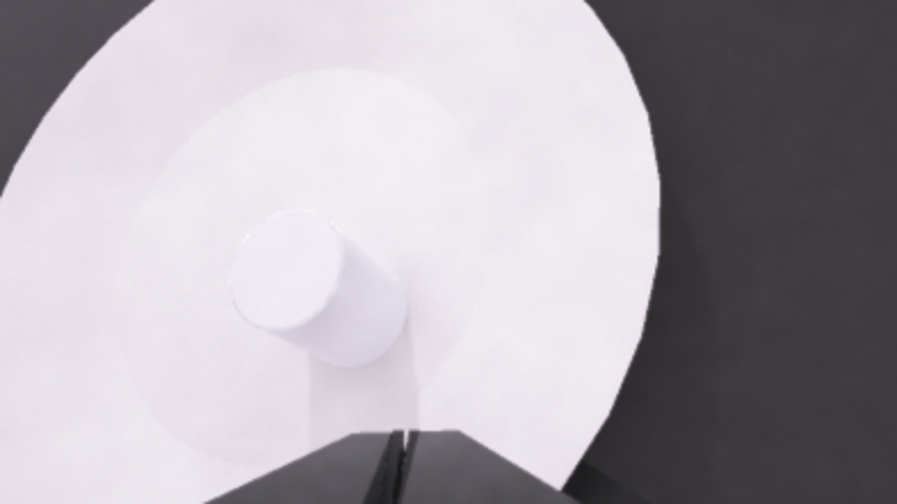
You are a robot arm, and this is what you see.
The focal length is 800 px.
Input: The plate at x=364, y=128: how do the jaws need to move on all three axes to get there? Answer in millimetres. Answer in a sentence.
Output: It needs 23 mm left, 42 mm up and 149 mm forward.
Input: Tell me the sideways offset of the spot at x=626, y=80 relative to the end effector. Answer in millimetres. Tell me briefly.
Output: About 54 mm right, I think.
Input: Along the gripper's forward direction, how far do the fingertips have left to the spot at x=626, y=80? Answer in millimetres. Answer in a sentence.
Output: That'd be 108 mm.
